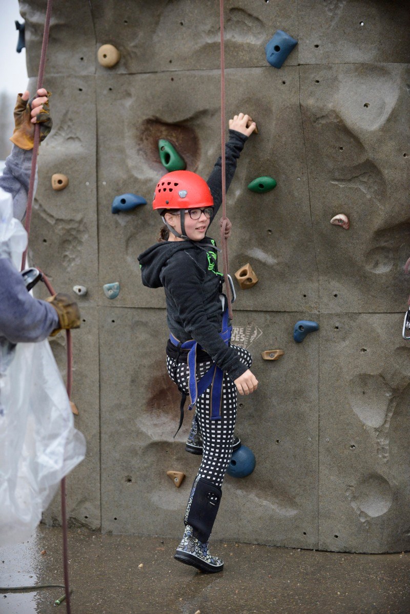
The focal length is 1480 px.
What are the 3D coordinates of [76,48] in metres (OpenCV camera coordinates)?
(-0.59, -1.19, 6.80)

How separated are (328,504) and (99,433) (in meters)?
1.20

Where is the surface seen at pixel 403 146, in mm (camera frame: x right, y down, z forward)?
(807, -651, 6016)

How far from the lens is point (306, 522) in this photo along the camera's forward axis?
6.66m

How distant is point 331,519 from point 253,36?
2148mm

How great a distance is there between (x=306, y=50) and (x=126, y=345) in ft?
5.58

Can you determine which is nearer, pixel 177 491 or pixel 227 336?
pixel 227 336

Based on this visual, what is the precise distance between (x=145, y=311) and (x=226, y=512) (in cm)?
100

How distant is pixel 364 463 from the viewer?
6.46m

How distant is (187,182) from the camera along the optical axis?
224 inches

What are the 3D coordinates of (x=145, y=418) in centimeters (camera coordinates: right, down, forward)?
(-28, 53, 703)

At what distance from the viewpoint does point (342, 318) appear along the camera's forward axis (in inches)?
252

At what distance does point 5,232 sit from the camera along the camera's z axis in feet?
14.5

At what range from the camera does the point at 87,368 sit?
7070 millimetres

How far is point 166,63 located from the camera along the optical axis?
6.54m

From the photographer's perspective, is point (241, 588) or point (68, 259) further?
point (68, 259)

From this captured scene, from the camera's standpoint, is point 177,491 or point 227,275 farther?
point 177,491

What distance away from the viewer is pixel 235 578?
20.1 ft

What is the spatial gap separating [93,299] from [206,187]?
4.64 feet

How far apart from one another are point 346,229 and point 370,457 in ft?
3.30

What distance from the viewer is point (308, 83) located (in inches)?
242
